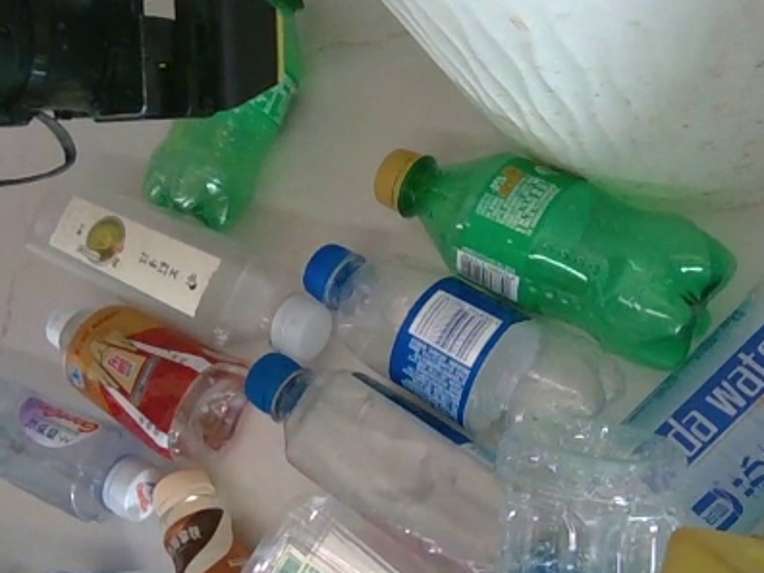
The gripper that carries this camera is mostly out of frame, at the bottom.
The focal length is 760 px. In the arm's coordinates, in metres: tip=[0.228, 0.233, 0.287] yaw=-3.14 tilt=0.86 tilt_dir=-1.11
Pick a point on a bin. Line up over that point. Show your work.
Bin: at (701, 64)
Going straight down, the gripper lands at: (566, 534)
Offset right in the picture ≈ 0.055 m
Offset up in the picture ≈ 0.123 m
Picture right, in the arm's axes = (cos(yaw), sin(yaw)) = (cos(-3.14), sin(-3.14)) = (-1.000, -0.002)
Picture up, in the arm's axes = (-sin(yaw), cos(yaw)) = (0.002, -1.000)
Move = offset right × picture right + offset up × picture up = 0.055 × (-1.000, -0.002) + 0.123 × (0.002, -1.000) = (-0.055, -0.123) m
Goal = tip + move = (0.228, 0.233) + (-0.055, -0.123) = (0.173, 0.110) m
Distance to move = √((-0.055)² + (-0.123)²) = 0.135 m
Lined up already (within 0.02 m)? 0.135 ≥ 0.02, so no
